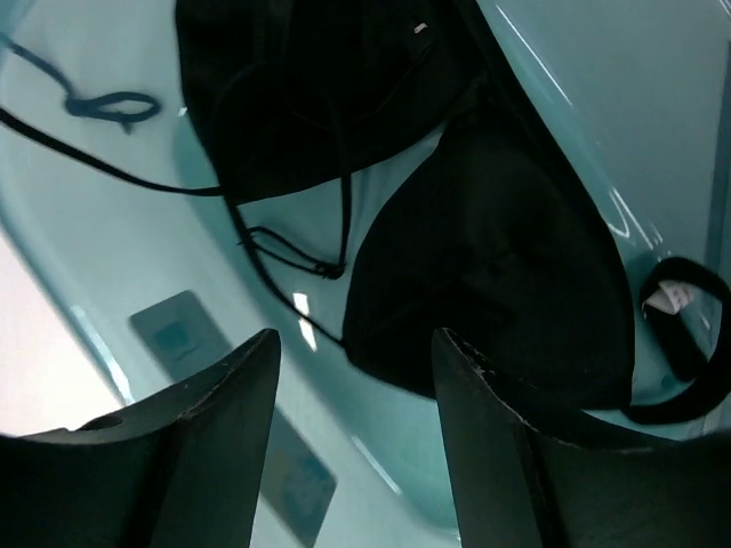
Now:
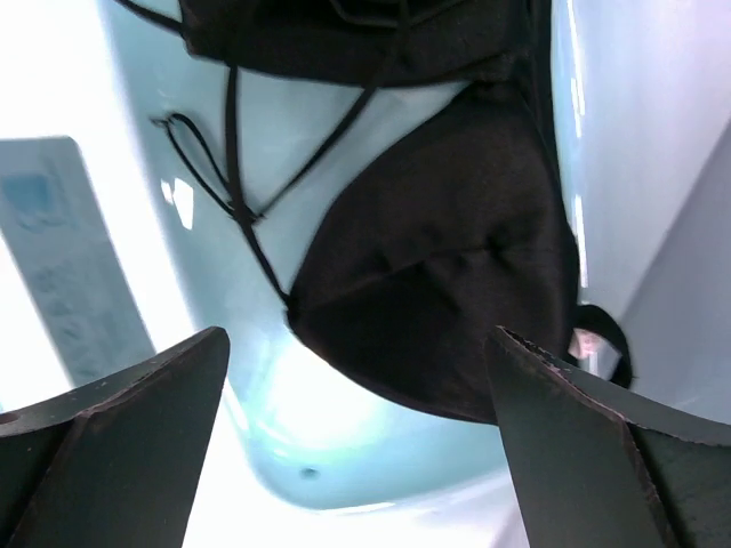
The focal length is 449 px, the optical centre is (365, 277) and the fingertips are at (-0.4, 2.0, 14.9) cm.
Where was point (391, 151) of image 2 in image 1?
[389, 202]
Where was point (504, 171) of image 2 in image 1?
[496, 179]
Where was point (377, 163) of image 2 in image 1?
[381, 216]
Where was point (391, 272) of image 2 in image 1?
[427, 295]
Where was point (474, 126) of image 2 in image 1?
[455, 154]
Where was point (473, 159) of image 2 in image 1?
[466, 181]
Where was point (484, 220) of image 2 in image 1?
[500, 226]
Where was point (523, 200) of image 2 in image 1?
[526, 196]
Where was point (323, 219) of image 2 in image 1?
[357, 272]
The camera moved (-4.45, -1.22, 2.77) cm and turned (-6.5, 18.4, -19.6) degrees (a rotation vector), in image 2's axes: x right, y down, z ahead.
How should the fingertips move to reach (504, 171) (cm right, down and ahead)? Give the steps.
Match in image 1: (496, 179)
Lens distortion: small
With the camera's turn undone = (496, 179) rotated by (6.5, -18.4, 19.6) degrees = (385, 156)
Disparity in x = 385 - 504 = -119 px
Pixels from centre = 385 - 365 = 20 px
Depth = (focal length * move right - pixels from centre * move ahead) / disparity = (449 * (-4.45) - 20 * 2.77) / (-119) = (-1998.05 - 55.4) / (-119) = -2053.45 / (-119) = 17.3 cm
Right of the camera = (x - centre x) * depth / focal length = (504 - 365) * 17.3 / 449 = 5.4 cm
Down from the camera = (y - centre y) * depth / focal length = (171 - 277) * 17.3 / 449 = -4.1 cm
From the fingertips = (right, down, depth) - fingertips = (5.4, -4.1, 17.3) - (-0.4, 2.0, 14.9) = (5.8, -6.1, 2.4) cm
Between the fingers? no
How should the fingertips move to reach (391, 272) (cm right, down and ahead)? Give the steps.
Match in image 1: (427, 295)
Lens distortion: small
With the camera's turn undone = (427, 295) rotated by (6.5, -18.4, 19.6) degrees = (283, 240)
Disparity in x = 283 - 391 = -108 px
Pixels from centre = 283 - 365 = -82 px
Depth = (focal length * move right - pixels from centre * move ahead) / disparity = (449 * (-4.45) - (-82) * 2.77) / (-108) = (-1998.05 - (-227.14)) / (-108) = -1770.91 / (-108) = 16.4 cm
Right of the camera = (x - centre x) * depth / focal length = (391 - 365) * 16.4 / 449 = 0.9 cm
Down from the camera = (y - centre y) * depth / focal length = (272 - 277) * 16.4 / 449 = -0.2 cm
From the fingertips = (right, down, depth) - fingertips = (0.9, -0.2, 16.4) - (-0.4, 2.0, 14.9) = (1.3, -2.2, 1.5) cm
Between the fingers? no
